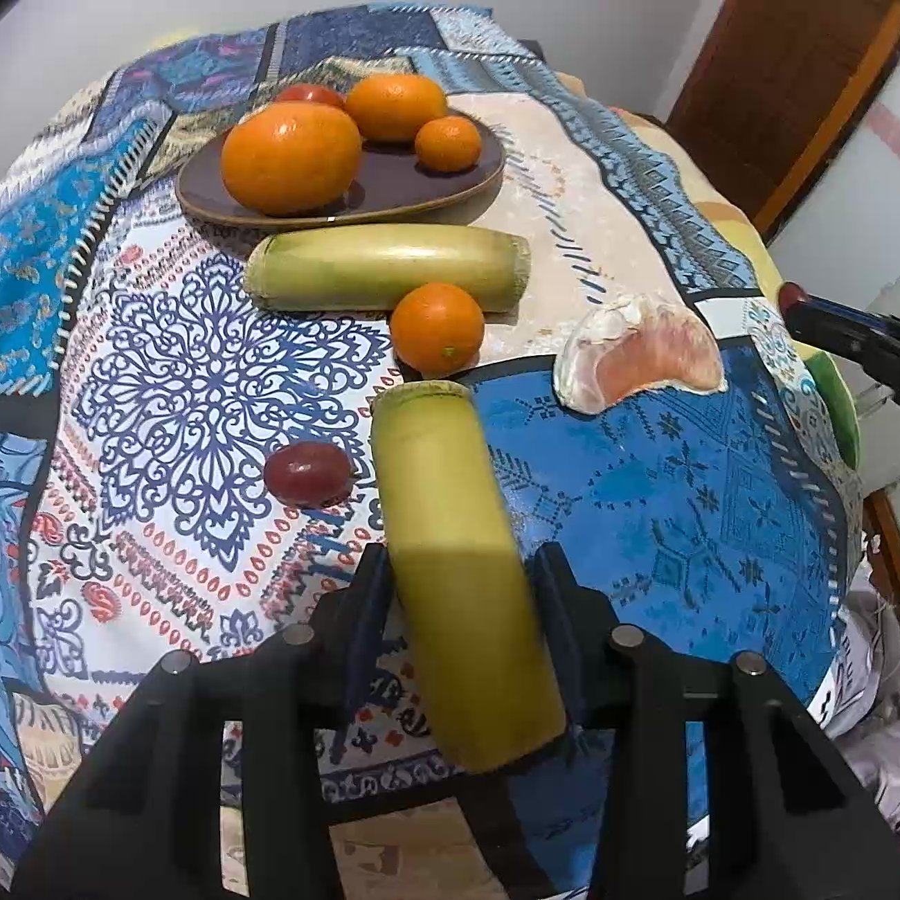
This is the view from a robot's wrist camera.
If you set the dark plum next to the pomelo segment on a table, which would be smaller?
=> the dark plum
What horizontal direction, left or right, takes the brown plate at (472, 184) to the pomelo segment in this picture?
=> right
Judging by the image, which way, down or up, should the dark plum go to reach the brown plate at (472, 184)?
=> up
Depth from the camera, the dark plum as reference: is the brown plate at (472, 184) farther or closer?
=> farther
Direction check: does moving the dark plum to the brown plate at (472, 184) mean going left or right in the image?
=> right
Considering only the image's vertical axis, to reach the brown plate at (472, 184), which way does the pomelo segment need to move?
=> up
